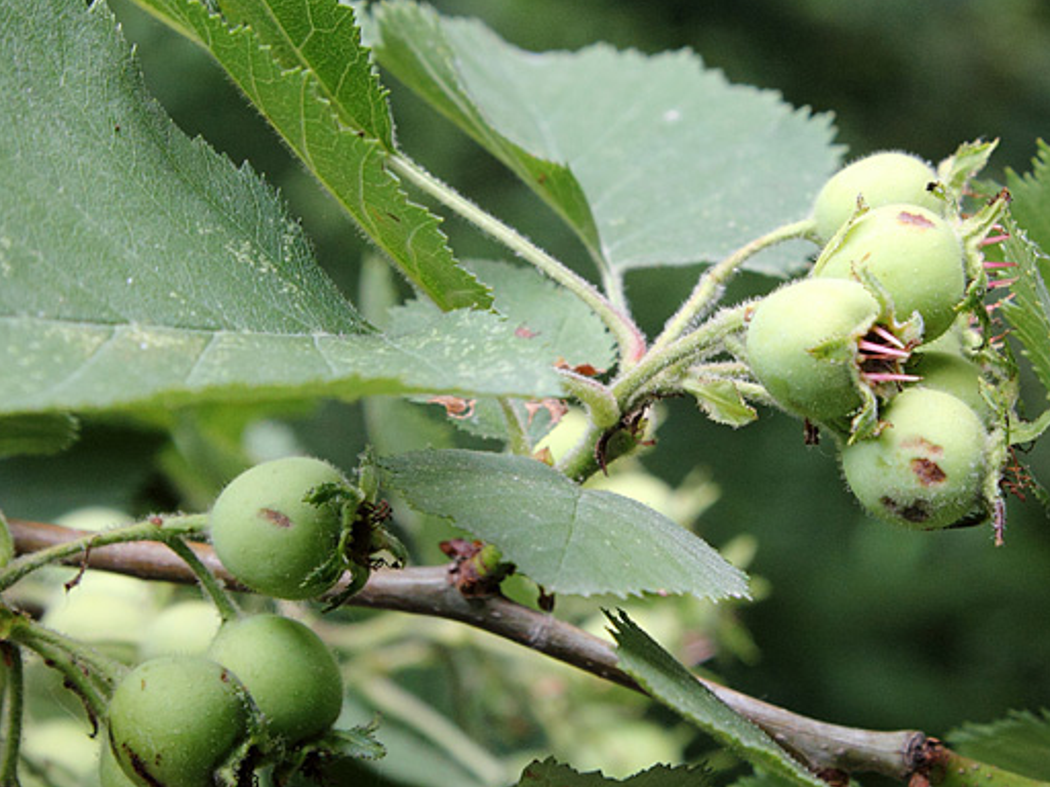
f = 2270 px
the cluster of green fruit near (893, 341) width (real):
2.2 cm
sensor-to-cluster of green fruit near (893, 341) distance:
21.2 cm
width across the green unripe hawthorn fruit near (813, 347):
1.3 cm
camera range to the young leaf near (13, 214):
19.3 cm
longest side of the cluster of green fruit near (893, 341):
3.5 cm
